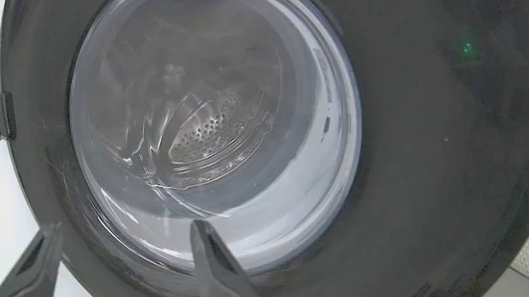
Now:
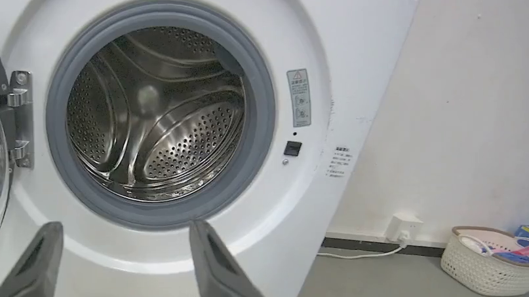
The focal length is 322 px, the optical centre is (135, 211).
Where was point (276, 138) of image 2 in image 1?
[317, 113]
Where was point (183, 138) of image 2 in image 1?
[209, 119]
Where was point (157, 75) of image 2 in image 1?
[182, 52]
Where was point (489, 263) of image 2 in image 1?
out of view
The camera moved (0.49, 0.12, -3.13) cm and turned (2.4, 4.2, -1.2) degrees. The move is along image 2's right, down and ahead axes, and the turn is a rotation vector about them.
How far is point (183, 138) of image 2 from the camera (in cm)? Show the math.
Match in image 1: (209, 119)
Lens distortion: small
With the camera's turn undone = (209, 119) rotated by (-2.4, -4.2, 1.2) degrees = (186, 136)
Disparity in x = 186 − 183 = 3 px, too small to triangulate
Depth ≈ 82.4 cm
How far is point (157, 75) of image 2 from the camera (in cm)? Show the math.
Match in image 1: (182, 52)
Lens distortion: small
With the camera's turn undone = (182, 52) rotated by (-2.4, -4.2, 1.2) degrees = (161, 70)
Disparity in y = 70 − 75 = -5 px, too small to triangulate
Depth ≈ 77.1 cm
